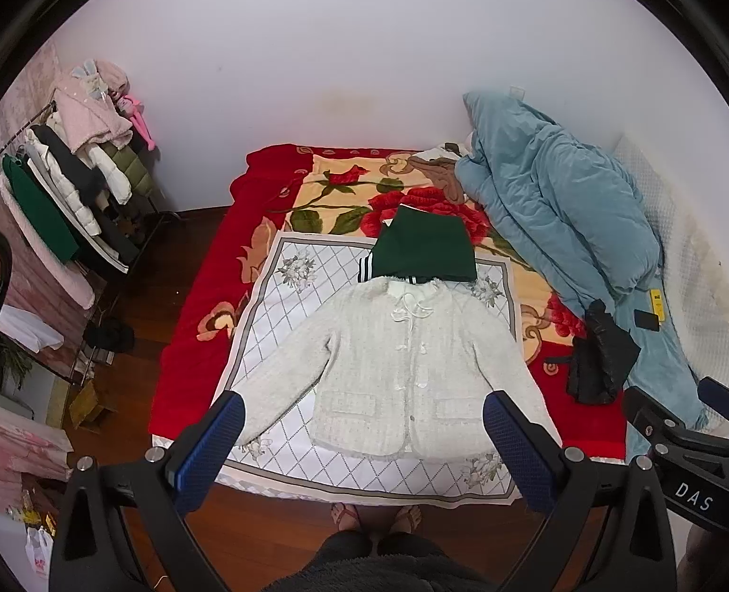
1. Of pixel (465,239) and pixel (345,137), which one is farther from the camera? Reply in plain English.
I'd go with pixel (345,137).
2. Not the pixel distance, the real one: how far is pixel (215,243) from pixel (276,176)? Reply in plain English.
About 451 mm apart.
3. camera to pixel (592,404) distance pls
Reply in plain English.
645 mm or so.
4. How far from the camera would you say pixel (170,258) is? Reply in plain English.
Looks like 1511 mm.
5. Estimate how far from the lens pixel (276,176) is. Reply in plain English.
It's about 1217 mm away.
